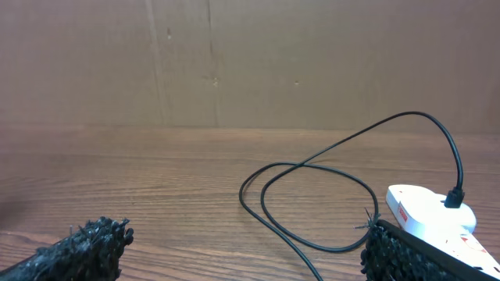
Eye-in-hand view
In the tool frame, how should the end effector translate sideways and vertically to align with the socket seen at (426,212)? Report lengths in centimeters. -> 19.7 centimeters right; 11.9 centimeters down
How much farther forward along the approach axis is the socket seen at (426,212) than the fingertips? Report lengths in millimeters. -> 150 millimeters
